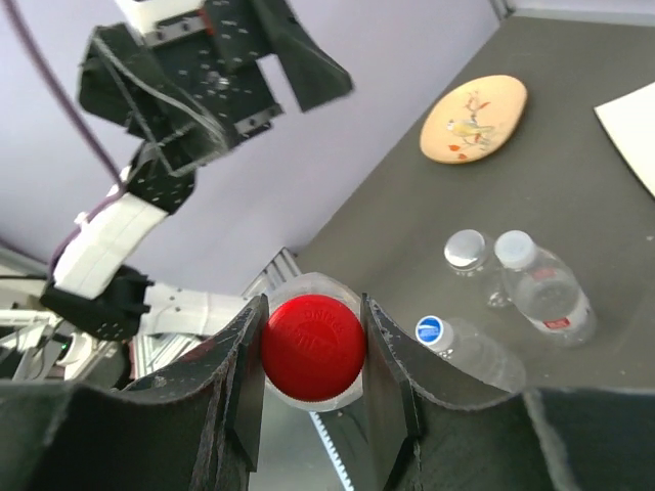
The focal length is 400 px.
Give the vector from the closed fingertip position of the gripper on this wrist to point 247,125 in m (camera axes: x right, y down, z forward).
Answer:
(-0.059, -0.117, 0.164)

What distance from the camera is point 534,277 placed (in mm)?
369

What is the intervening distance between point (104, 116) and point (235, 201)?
49.2 cm

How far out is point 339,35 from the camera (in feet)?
2.517

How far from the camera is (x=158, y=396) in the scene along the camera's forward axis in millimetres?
62

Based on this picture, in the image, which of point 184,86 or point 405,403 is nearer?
point 405,403

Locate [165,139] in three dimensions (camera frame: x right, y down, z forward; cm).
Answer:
(-11.0, -7.4, 27.0)

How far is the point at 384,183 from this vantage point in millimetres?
850

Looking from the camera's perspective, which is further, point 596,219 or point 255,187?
point 255,187

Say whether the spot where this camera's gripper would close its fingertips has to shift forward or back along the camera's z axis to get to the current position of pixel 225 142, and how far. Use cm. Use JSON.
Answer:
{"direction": "forward", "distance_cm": 7.4}

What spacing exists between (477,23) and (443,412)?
40.19 inches

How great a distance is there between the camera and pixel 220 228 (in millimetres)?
866

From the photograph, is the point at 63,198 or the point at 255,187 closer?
the point at 63,198

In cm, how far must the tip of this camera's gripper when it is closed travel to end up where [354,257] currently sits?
66.1

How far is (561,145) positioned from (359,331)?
2.117 ft

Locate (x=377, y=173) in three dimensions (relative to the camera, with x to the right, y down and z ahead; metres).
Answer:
(0.109, -0.165, 0.880)

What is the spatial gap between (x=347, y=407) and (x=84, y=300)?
41.6 centimetres

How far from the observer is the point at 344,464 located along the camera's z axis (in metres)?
0.605

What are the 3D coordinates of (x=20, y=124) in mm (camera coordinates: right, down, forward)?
(-492, -200, 636)

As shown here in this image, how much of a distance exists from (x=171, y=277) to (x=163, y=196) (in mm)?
511

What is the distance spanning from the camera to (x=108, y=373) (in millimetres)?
1676

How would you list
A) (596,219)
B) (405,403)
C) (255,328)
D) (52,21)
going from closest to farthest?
(405,403)
(255,328)
(596,219)
(52,21)

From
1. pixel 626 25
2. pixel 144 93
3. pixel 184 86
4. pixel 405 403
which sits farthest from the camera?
pixel 626 25

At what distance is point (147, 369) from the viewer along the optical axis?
112.9 cm

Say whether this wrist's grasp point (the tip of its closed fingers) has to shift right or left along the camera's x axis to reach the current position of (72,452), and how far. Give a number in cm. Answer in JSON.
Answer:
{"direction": "left", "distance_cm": 1.9}

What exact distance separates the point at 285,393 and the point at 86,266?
44.3cm

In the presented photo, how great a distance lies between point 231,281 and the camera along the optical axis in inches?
37.33
